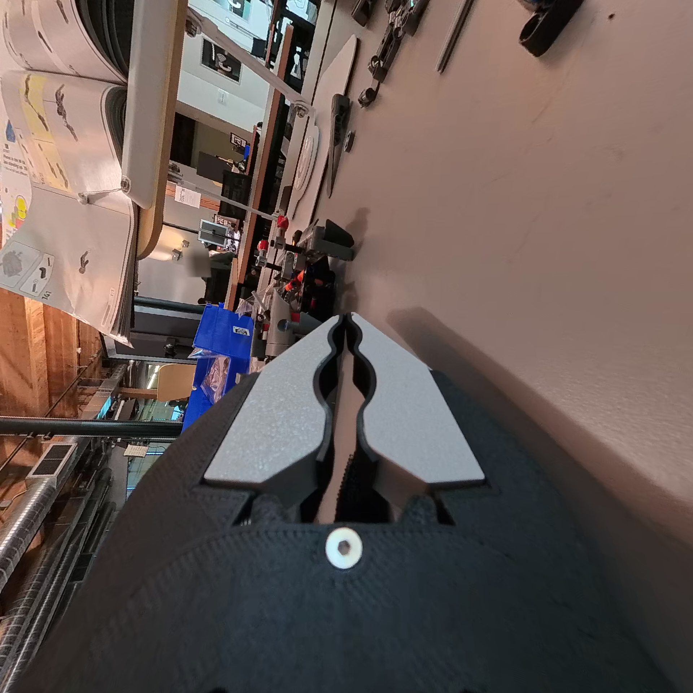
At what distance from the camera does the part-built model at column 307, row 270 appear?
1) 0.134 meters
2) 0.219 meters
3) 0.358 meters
2
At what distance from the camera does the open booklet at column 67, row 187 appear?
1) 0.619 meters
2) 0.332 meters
2
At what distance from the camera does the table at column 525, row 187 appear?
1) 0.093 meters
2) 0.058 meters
1
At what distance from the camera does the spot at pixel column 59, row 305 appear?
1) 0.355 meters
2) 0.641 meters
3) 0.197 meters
1
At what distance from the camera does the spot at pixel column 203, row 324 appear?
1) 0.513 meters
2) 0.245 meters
1
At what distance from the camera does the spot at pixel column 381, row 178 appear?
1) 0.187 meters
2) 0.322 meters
1
